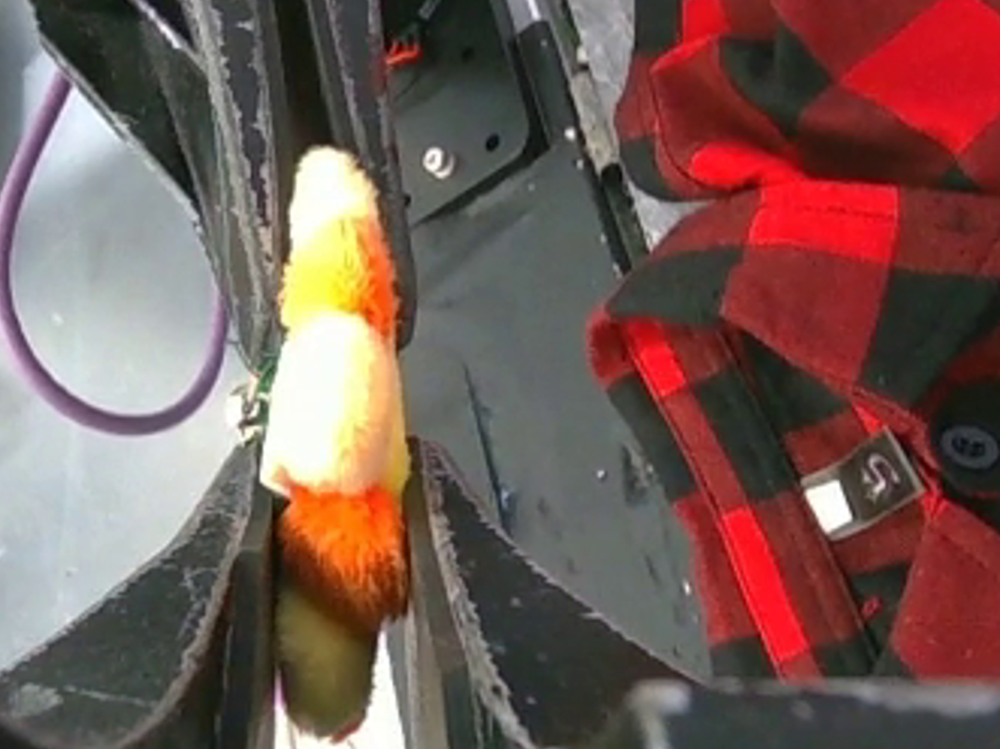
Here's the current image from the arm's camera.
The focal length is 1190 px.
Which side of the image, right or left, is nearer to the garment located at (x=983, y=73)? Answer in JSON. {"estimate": "right"}
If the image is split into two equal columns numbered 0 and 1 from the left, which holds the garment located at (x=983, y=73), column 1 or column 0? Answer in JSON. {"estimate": "column 1"}
